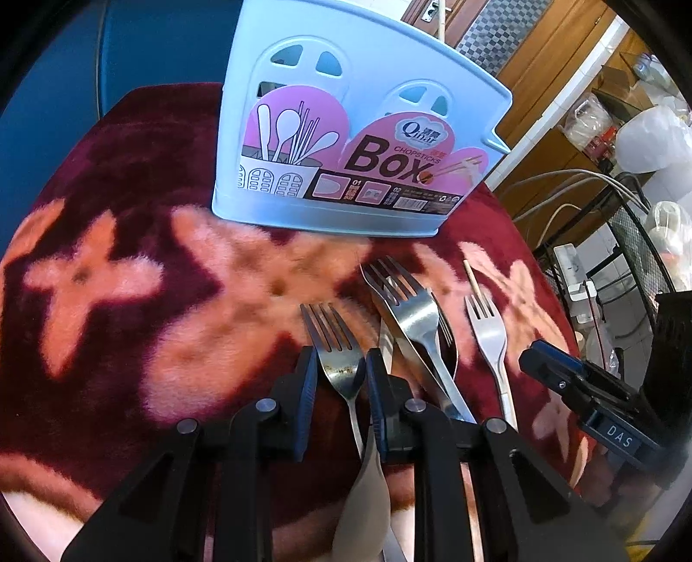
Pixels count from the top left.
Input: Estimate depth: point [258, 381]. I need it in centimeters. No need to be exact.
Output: I'd say 11 centimeters.
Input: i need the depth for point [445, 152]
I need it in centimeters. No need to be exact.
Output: Looks like 14 centimeters.
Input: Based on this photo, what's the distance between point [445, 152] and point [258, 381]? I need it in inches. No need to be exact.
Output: Best guess: 6 inches.
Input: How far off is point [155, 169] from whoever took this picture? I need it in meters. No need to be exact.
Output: I'd estimate 0.15 meters.
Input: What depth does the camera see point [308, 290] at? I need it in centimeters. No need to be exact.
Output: Depth: 14 centimeters.
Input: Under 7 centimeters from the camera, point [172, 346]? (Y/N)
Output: N.
